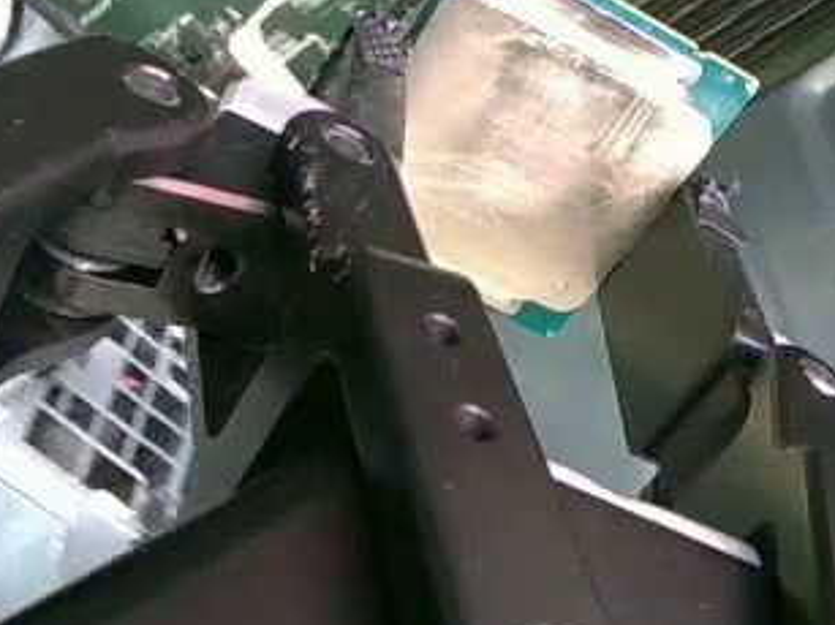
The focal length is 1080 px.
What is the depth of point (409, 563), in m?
0.068
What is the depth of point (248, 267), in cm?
10.7
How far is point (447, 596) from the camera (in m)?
0.064
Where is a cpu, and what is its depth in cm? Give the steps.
Location: (556, 148)
Edge pixels: (406, 66), (656, 209)
Size in the image = sqrt((656 - 406)^2 + (209 - 66)^2) = 288 px
Actual size ≈ 4.0 cm
Depth = focal length * actual size / size in the image = 1080 * 4.0 / 288 = 15.0 cm
